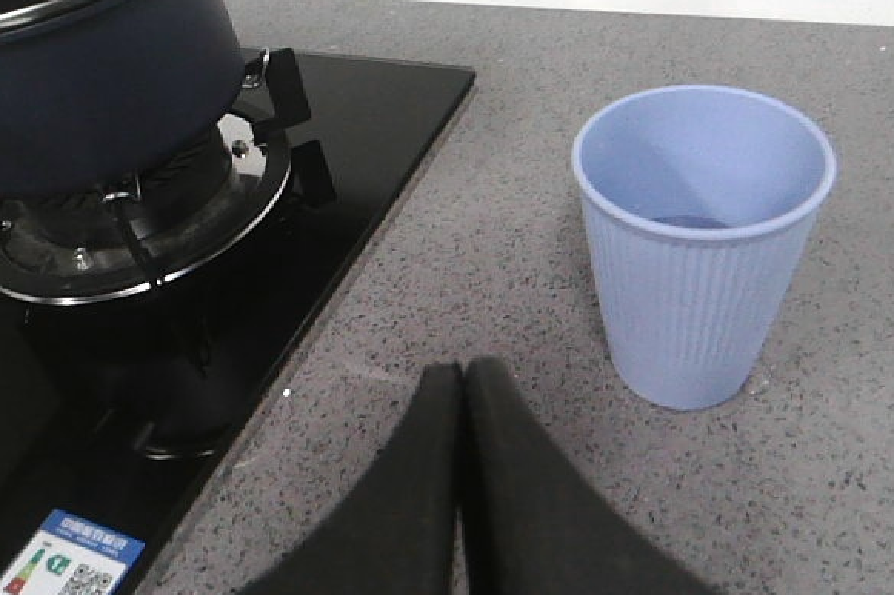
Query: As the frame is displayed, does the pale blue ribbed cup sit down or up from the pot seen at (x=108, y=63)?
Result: Down.
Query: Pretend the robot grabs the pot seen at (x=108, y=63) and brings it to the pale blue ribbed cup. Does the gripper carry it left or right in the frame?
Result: Right.
